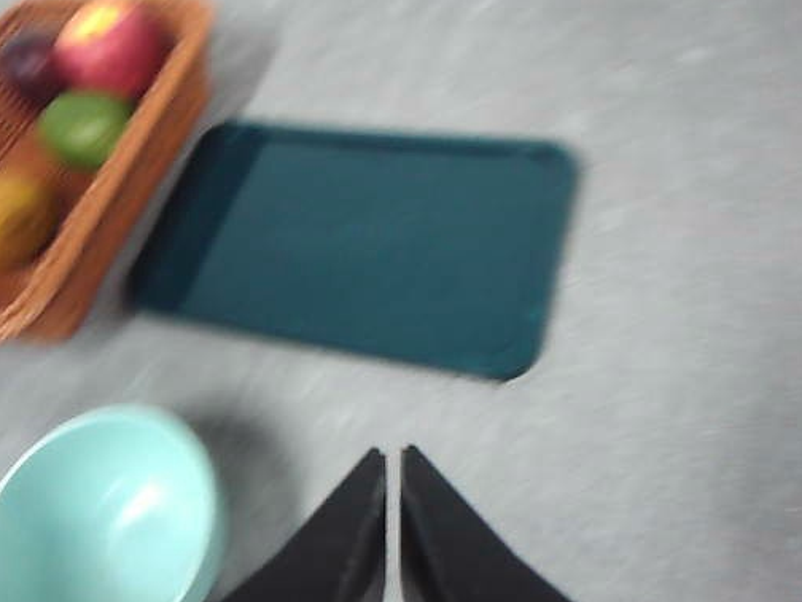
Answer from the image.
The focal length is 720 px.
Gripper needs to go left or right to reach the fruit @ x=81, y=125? Left
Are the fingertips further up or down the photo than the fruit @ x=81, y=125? Down
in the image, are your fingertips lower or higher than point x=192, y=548 Higher
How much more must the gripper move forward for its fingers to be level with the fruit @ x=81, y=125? 38.0 centimeters
